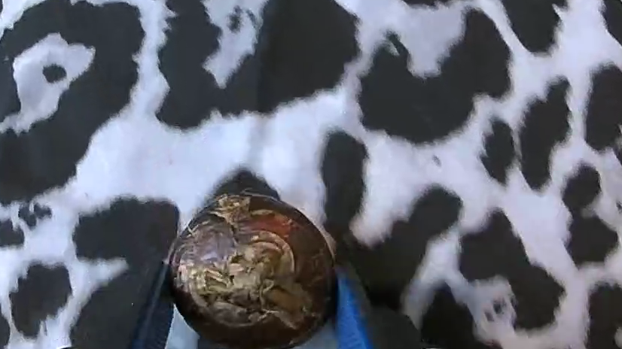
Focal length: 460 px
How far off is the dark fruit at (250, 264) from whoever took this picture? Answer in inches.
Roughly 4.1 in.
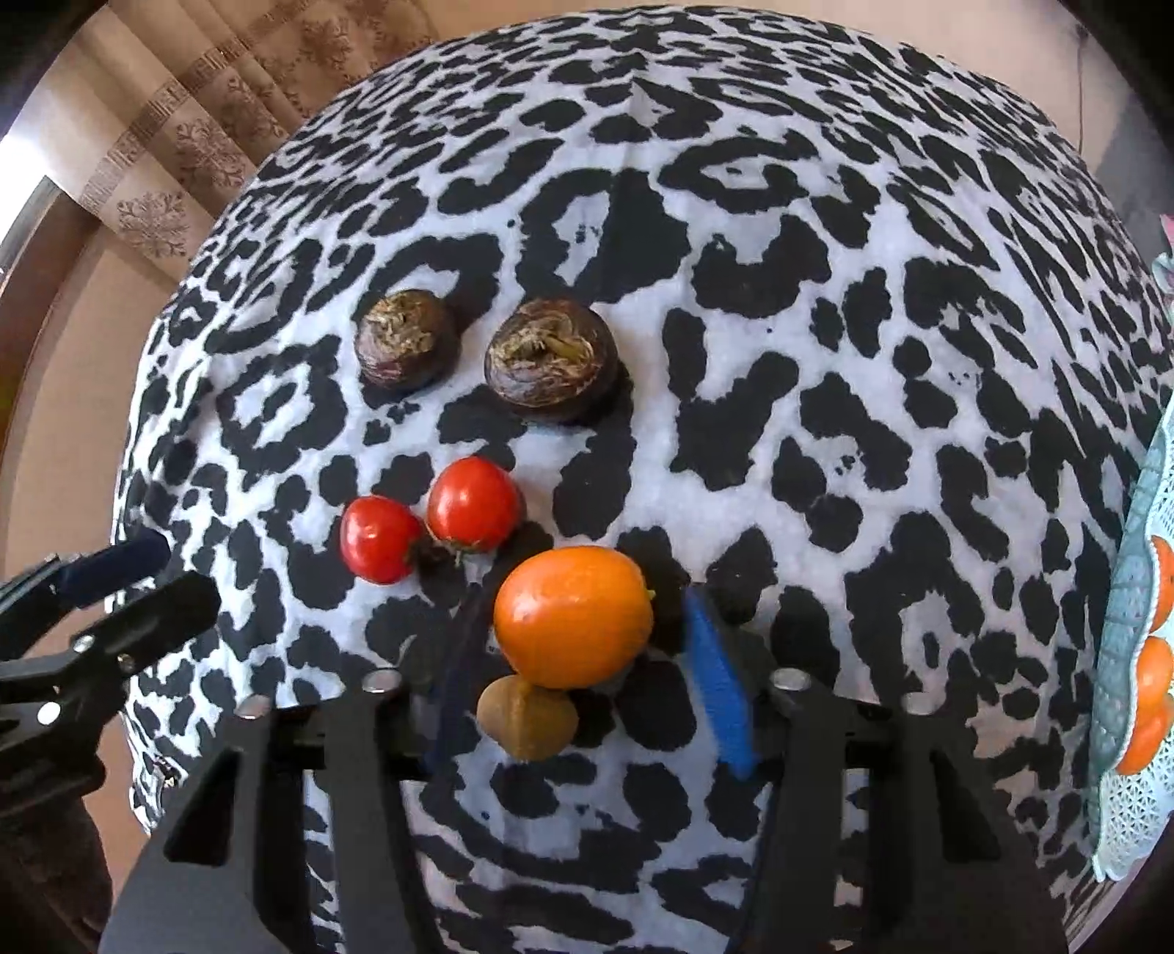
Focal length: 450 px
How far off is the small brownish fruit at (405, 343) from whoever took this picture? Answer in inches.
Roughly 5.7 in.
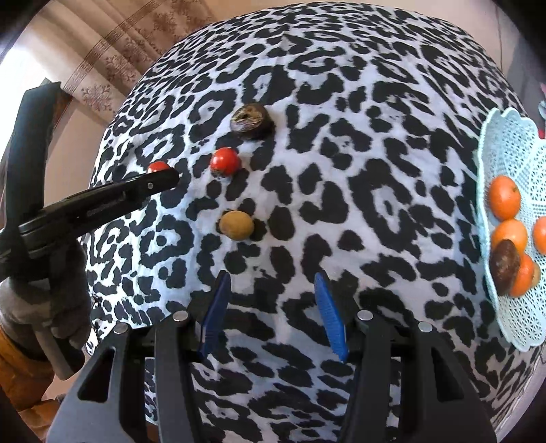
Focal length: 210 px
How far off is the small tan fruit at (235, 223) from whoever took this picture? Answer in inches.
Roughly 6.5 in.
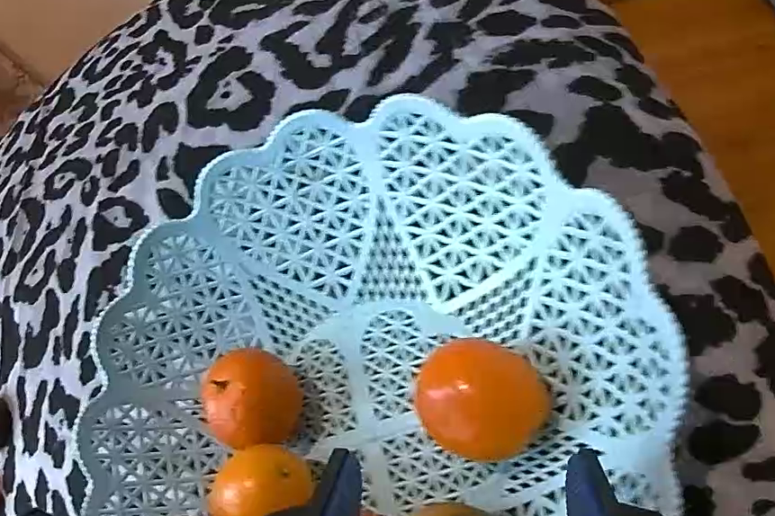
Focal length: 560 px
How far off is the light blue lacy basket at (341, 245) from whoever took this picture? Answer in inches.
Roughly 8.5 in.
